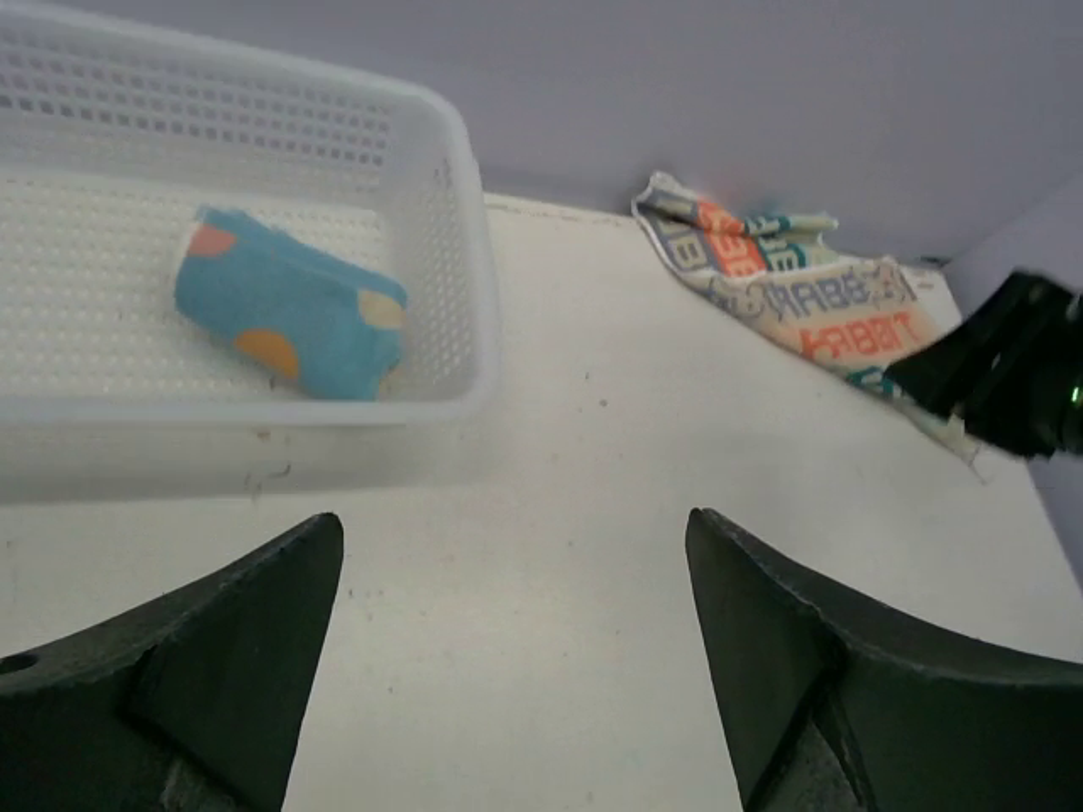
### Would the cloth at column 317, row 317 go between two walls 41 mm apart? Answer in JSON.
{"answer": false}

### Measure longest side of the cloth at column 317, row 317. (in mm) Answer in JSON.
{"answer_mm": 138}

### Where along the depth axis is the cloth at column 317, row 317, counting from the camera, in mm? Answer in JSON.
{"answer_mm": 411}

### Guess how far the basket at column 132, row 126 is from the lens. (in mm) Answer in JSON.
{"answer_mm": 452}

